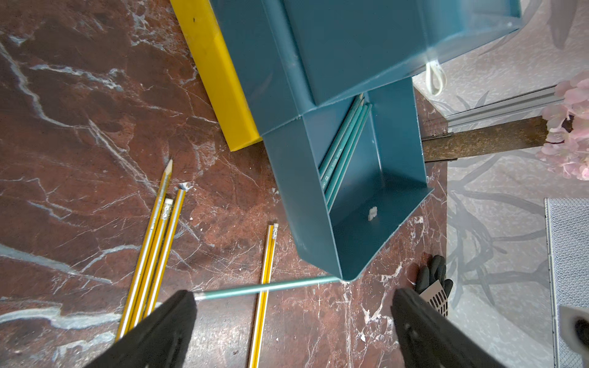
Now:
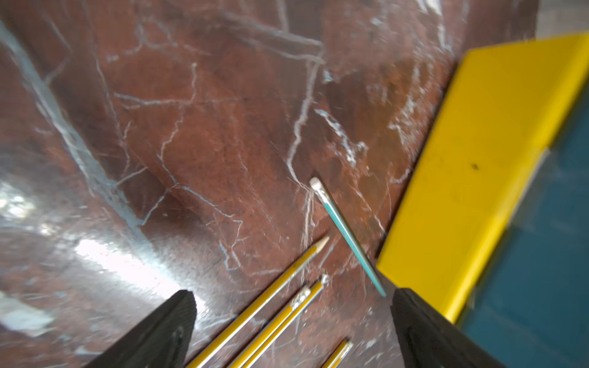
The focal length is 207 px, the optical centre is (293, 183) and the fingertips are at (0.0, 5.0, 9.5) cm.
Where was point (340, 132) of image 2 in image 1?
[77, 72]
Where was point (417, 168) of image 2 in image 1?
[194, 59]
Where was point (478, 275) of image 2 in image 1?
[240, 85]
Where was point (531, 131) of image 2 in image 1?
out of view
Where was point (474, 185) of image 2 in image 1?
[201, 31]
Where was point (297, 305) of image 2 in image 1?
[167, 216]
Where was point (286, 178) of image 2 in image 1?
[52, 129]
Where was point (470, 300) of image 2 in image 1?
[249, 106]
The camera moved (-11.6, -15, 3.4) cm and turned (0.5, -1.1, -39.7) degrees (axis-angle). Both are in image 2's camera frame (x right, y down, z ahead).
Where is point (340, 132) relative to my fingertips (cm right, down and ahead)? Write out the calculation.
Match in image 1: (77, 72)
Lens distortion: small
With the camera's turn undone = (77, 72) rotated by (-0.5, 1.1, 39.7) degrees = (203, -33)
Disparity in y = -33 - 132 = -165 px
Pixels from centre = -33 - 183 = -216 px
Depth = (focal length × move down - pixels from centre × move ahead) / disparity = (207 × (-15) - (-216) × 3.4) / (-165) = (-3105 - (-734.4)) / (-165) = -2370.6 / (-165) = 14.4 cm
Right of the camera ≈ 3.3 cm
Down from the camera ≈ -3.3 cm
Offset = (right, down, depth) - fingertips = (3.3, -3.3, 14.4) - (0.0, 5.0, 9.5) = (3.3, -8.3, 4.9) cm
Between the fingers? no
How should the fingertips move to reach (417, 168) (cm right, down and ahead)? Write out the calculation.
Match in image 1: (194, 59)
Lens distortion: small
With the camera's turn undone = (194, 59) rotated by (-0.5, 1.1, 39.7) degrees = (299, 29)
Disparity in y = 29 - 168 = -139 px
Pixels from centre = 29 - 183 = -154 px
Depth = (focal length × move down - pixels from centre × move ahead) / disparity = (207 × (-15) - (-154) × 3.4) / (-139) = (-3105 - (-523.6)) / (-139) = -2581.4 / (-139) = 18.6 cm
Right of the camera = (x - centre x) × depth / focal length = (417 - 293) × 18.6 / 207 = 11.1 cm
Down from the camera = (y - centre y) × depth / focal length = (168 - 183) × 18.6 / 207 = -1.3 cm
Offset = (right, down, depth) - fingertips = (11.1, -1.3, 18.6) - (0.0, 5.0, 9.5) = (11.1, -6.3, 9.1) cm
Between the fingers? no
